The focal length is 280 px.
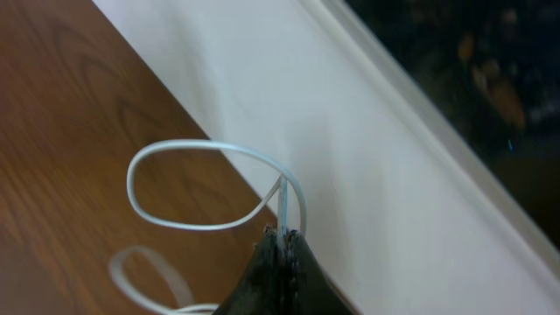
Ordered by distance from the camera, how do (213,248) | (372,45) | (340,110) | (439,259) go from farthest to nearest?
(213,248)
(439,259)
(340,110)
(372,45)

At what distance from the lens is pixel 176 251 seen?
49.3cm

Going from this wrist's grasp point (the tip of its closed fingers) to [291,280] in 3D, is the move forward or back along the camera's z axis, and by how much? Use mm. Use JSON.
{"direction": "back", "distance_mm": 26}

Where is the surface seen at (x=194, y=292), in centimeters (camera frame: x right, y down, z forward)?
(-14.0, 23.2, 47.9)

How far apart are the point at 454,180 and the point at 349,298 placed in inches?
15.82

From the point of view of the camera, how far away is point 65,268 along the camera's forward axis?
1.329ft

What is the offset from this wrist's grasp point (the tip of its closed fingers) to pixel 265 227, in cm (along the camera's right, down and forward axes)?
(-2.5, 11.6, 51.1)

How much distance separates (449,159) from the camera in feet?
1.197

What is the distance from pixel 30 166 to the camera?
17.19 inches

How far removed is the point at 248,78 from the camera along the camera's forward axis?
481 millimetres

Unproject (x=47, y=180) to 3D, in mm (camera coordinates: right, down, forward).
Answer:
(-360, 39, 440)

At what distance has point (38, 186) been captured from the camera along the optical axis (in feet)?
1.411

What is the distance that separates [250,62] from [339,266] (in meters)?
0.448

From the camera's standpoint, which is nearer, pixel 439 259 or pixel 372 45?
pixel 372 45

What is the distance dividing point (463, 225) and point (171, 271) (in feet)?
1.499

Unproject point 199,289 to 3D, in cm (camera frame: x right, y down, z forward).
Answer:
(-13.5, 22.9, 48.5)

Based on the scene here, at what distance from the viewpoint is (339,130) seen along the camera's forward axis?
0.433 meters

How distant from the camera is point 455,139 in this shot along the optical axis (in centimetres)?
37.8

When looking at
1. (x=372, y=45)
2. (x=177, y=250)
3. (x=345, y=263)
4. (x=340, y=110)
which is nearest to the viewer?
(x=372, y=45)

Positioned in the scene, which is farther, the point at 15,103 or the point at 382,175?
the point at 15,103

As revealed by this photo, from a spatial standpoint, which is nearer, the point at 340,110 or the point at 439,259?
the point at 340,110

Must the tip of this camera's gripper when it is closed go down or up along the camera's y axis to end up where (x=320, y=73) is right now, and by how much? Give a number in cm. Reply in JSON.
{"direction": "up", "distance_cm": 15.2}

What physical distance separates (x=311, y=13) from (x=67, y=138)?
0.447 metres

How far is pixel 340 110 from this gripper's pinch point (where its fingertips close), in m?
0.348

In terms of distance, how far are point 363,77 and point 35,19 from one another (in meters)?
0.623

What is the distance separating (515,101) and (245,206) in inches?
74.86

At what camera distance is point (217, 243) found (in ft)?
1.757
